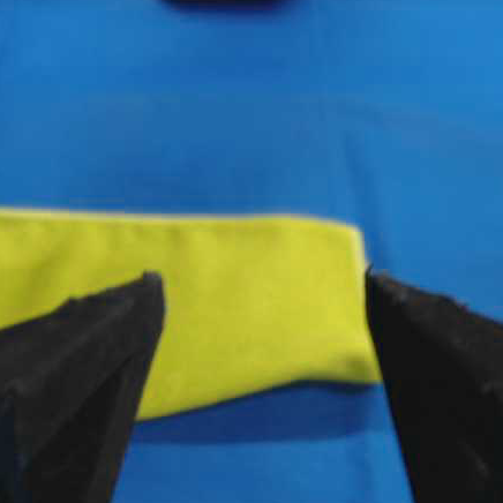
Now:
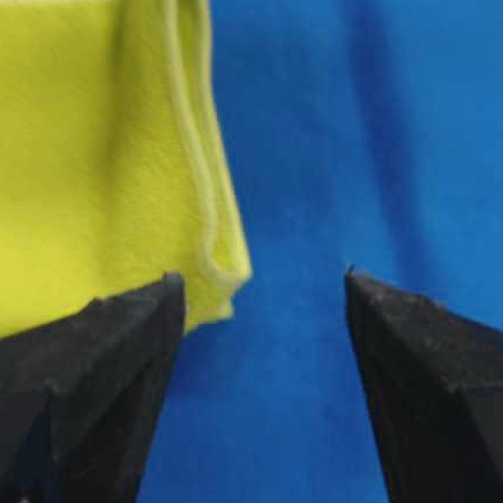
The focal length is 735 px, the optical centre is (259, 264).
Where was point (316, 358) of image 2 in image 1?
[336, 466]
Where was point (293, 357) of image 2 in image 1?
[320, 464]
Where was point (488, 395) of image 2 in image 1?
on the gripper
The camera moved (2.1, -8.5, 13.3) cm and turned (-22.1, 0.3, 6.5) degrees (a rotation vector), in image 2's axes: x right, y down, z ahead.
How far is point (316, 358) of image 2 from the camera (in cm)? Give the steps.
Match in image 1: (336, 466)
Lens distortion: small
With the camera's turn undone = (336, 466) rotated by (22.1, -0.3, -6.5) degrees = (336, 168)
Shift in y = 168 - 358 = -190 px
Pixels from centre = 168 - 264 = -96 px
Depth = (focal length * move down - pixels from centre * move ahead) / shift = (735 * (-8.5) - (-96) * 13.3) / (-190) = (-6247.5 - (-1276.8)) / (-190) = -4970.7 / (-190) = 26.2 cm
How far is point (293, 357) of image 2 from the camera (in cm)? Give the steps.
Match in image 1: (320, 464)
Lens distortion: small
With the camera's turn undone = (320, 464) rotated by (22.1, -0.3, -6.5) degrees = (320, 168)
Shift in y = 168 - 357 = -189 px
Pixels from centre = 168 - 264 = -96 px
Depth = (focal length * move down - pixels from centre * move ahead) / shift = (735 * (-8.5) - (-96) * 13.3) / (-189) = (-6247.5 - (-1276.8)) / (-189) = -4970.7 / (-189) = 26.3 cm
